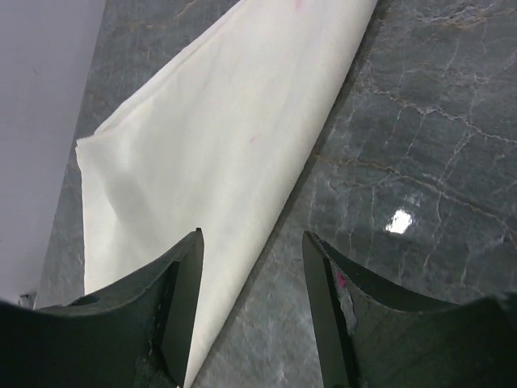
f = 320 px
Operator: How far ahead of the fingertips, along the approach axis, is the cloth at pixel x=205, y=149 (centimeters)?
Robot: Estimated 11cm.
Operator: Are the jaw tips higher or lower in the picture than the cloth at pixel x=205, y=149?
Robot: In the picture, the jaw tips appear lower than the cloth at pixel x=205, y=149.
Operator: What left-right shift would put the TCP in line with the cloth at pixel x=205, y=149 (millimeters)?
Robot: Just about 38mm left.
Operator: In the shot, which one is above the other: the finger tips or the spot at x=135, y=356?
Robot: The finger tips appear above the spot at x=135, y=356 in the shot.
